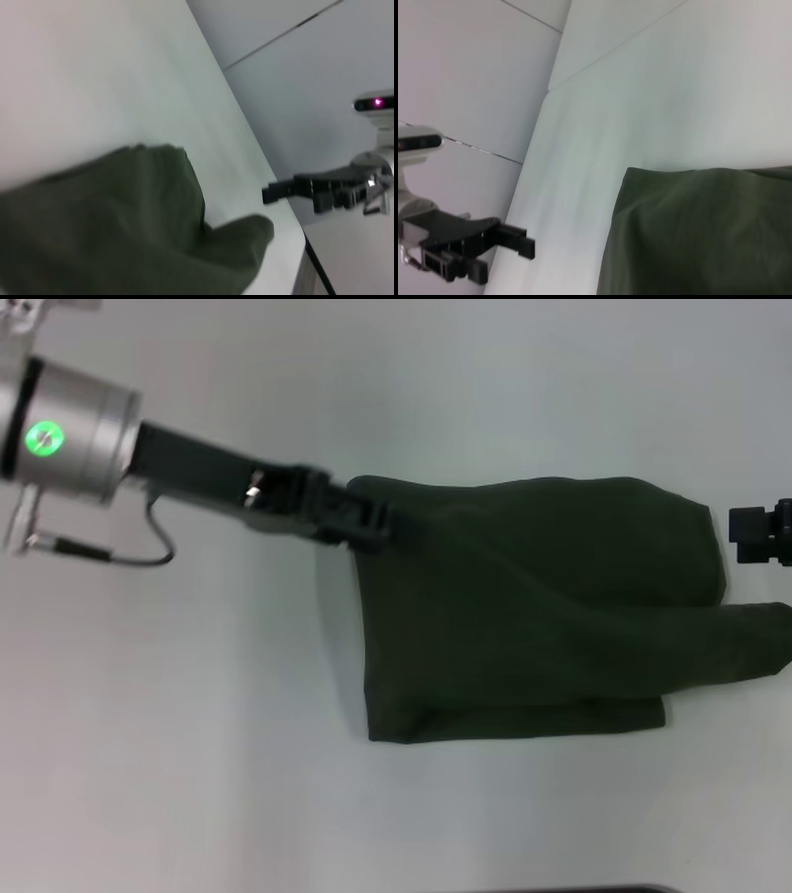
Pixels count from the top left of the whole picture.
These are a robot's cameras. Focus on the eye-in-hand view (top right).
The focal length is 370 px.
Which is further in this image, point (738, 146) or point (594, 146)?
point (594, 146)

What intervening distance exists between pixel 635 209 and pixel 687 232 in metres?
0.087

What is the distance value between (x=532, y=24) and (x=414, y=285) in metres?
0.775

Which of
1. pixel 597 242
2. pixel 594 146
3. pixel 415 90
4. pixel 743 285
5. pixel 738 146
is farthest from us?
pixel 415 90

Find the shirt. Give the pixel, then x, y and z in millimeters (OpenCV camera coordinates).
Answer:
[699,233], at (93, 78, 346)

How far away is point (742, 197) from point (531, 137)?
2.757 ft

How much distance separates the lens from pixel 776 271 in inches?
10.89

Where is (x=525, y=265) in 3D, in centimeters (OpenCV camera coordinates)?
(-14.6, 23.1, 74.4)

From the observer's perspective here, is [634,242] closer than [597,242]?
Yes

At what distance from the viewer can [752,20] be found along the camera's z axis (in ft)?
1.375

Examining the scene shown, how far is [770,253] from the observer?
11.22 inches

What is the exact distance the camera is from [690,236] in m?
0.354

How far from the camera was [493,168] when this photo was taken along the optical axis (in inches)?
41.07

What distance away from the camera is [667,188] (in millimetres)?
413

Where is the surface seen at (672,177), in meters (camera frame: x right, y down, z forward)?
(0.083, 0.032, 0.420)

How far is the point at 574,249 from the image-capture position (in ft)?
1.934

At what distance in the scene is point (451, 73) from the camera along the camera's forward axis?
998 mm

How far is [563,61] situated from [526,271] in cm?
55.6
